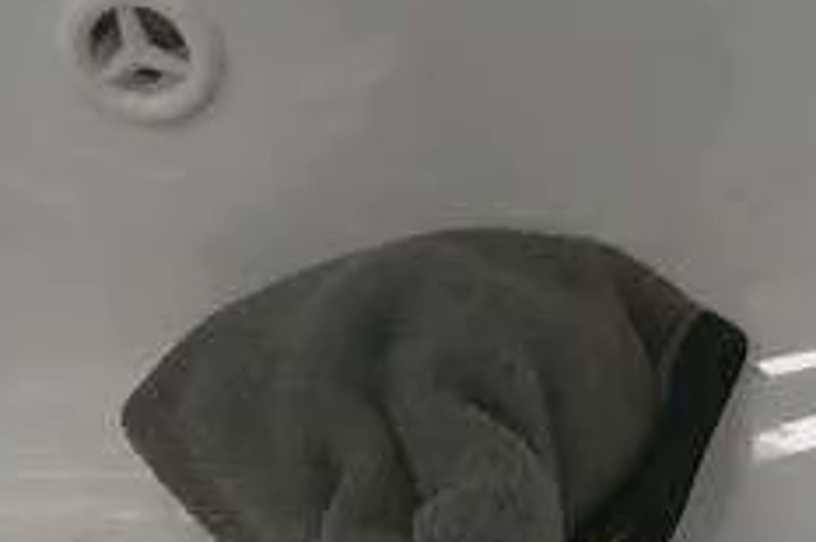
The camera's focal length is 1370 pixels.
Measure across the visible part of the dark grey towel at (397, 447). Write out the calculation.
Actual span ~ 7.9 cm
Endpoints: (159, 364), (592, 515)
Apparent span = sqrt((592 - 159)**2 + (515 - 364)**2) = 459 px
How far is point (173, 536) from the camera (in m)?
0.28
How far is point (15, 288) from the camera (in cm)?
27.7
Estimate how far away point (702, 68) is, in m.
0.23
